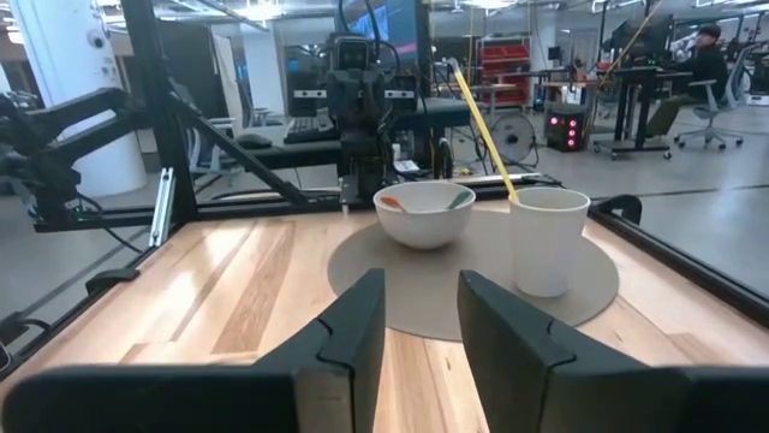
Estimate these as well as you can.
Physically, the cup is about one hundred twenty-six millimetres in length.
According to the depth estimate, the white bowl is five hundred thirty-one millimetres from the camera.
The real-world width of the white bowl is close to one hundred twenty-nine millimetres.
